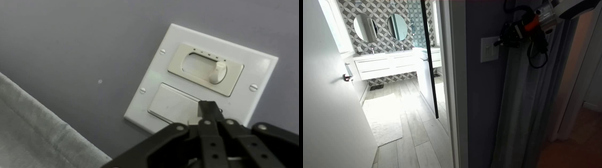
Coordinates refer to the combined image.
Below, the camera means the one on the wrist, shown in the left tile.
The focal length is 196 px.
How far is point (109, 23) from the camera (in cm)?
24.1
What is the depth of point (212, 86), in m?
0.18
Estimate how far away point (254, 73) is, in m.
0.17
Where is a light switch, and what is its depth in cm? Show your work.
Position in the image: (173, 103)
Edges: (167, 122), (182, 91)
Size in the image = sqrt((182 - 167)**2 + (122 - 91)**2) = 34 px
True size ~ 3.2 cm
Depth = focal length * true size / size in the image = 196 * 3.2 / 34 = 18.4 cm
